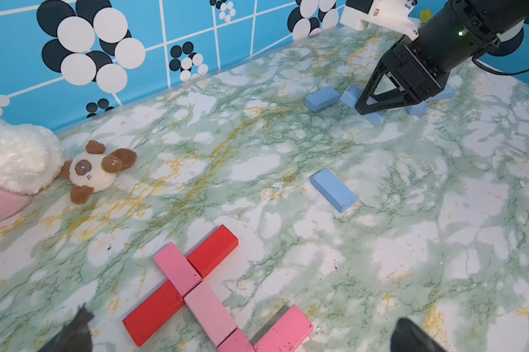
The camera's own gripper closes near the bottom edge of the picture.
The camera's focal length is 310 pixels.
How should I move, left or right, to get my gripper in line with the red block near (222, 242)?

left

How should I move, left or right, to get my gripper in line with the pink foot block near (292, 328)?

right

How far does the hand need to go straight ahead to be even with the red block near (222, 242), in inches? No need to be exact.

10 inches

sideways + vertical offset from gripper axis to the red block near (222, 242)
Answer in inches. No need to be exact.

left: 1 inch, down: 7 inches

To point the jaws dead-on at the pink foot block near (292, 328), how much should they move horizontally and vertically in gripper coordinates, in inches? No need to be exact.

right: 2 inches, down: 8 inches

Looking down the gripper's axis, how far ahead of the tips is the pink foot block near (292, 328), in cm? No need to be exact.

15 centimetres

